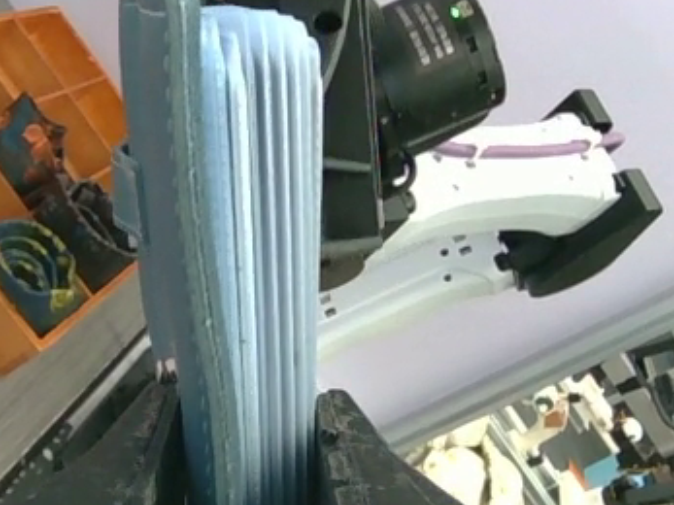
| sensor-to-spot at 498,88 distance | 33.7 cm |
| distance between the spot at 484,379 and the spot at 319,26 | 76.1 cm |
| estimated 3D distance, the spot at 595,197 to the spot at 202,391 | 43.0 cm |
| viewer distance to the spot at 595,197 | 50.7 cm |
